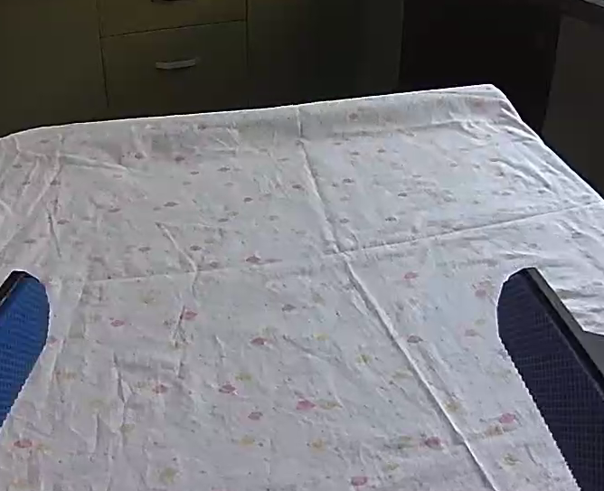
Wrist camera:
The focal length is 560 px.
farther target (the point at (547, 125), the white flowered cloth at pixel (272, 255)):
the point at (547, 125)
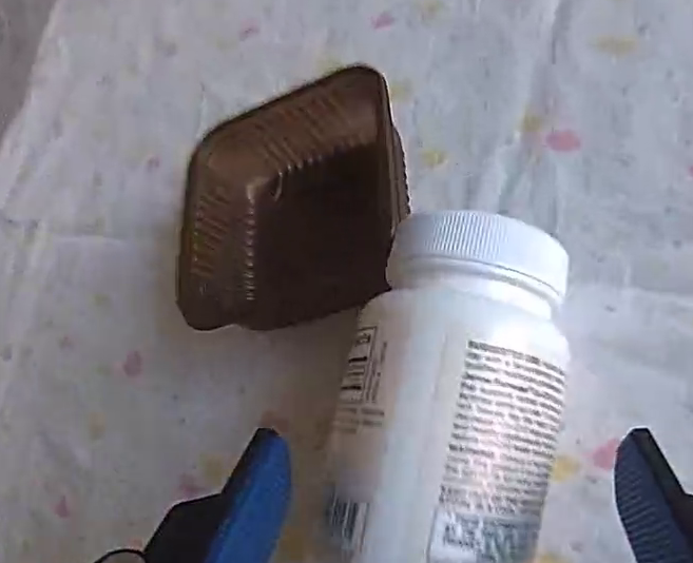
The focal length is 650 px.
farther target (the white pill bottle at pixel (454, 426), the point at (147, 421)):
the point at (147, 421)
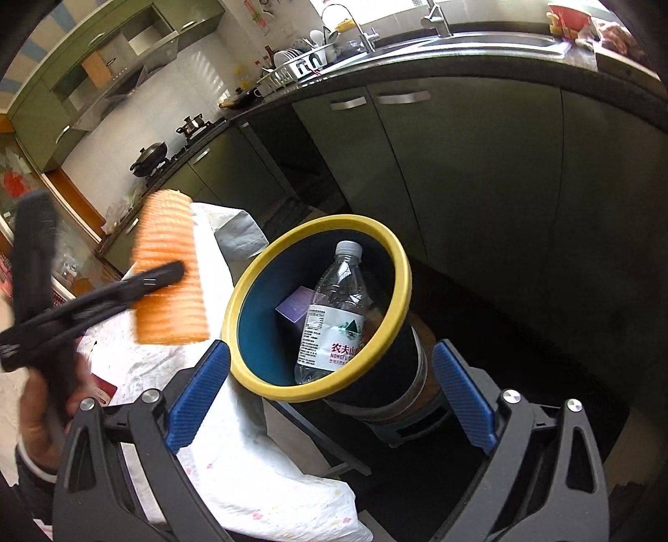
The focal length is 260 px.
farther target (the small purple box at pixel (294, 311), the point at (444, 177)):
the point at (444, 177)
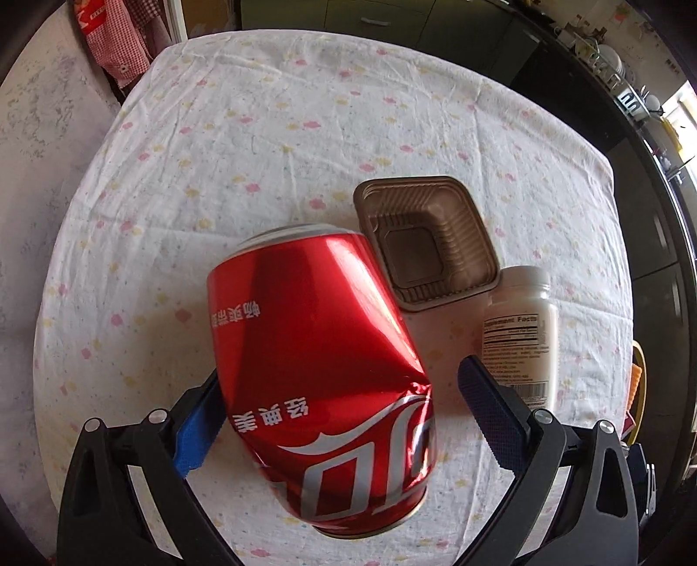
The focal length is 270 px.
farther target (the white supplement bottle at pixel (519, 331), the dented red cola can at pixel (323, 370)):
the white supplement bottle
